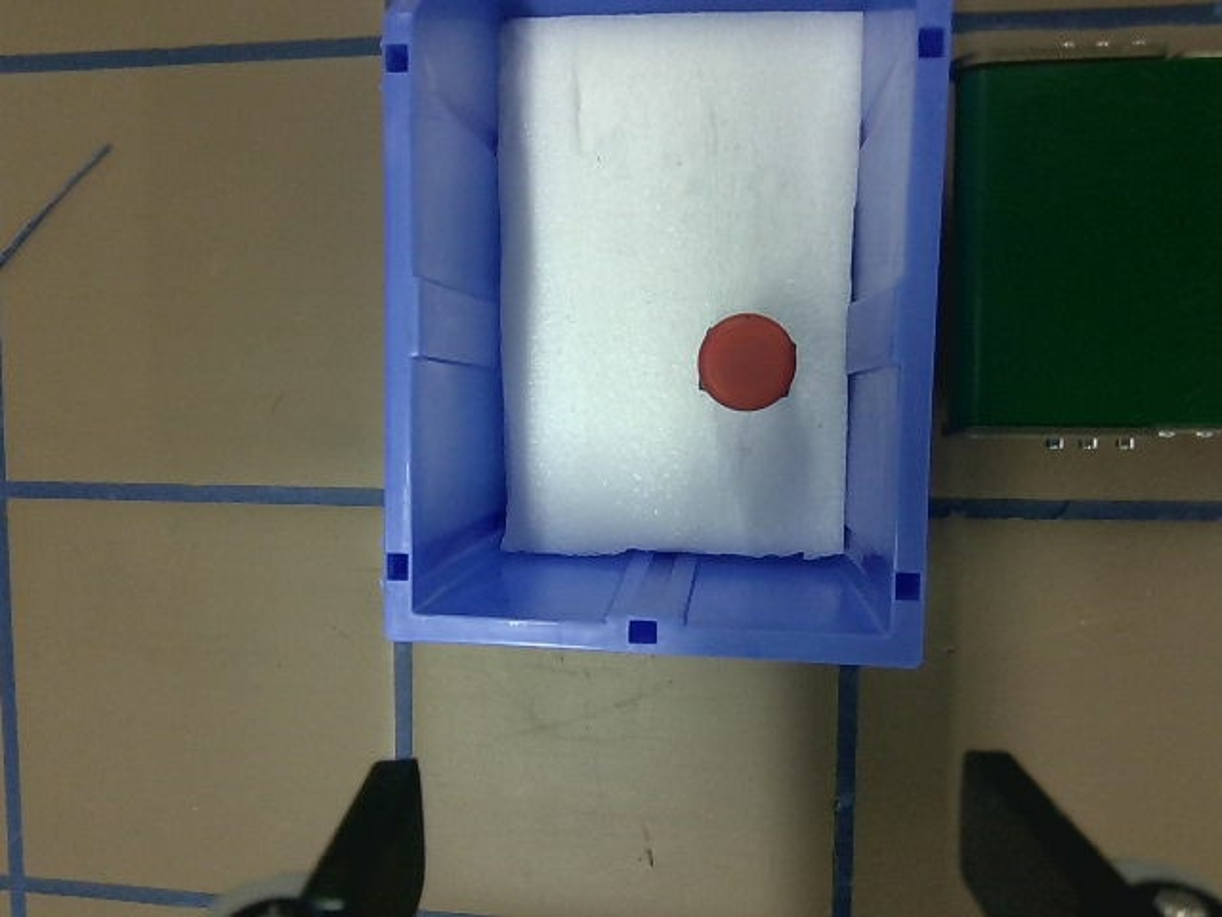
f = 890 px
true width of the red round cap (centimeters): 3.7
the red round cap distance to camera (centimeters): 34.5
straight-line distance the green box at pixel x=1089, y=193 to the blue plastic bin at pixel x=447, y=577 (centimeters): 30.9
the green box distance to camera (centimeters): 36.2
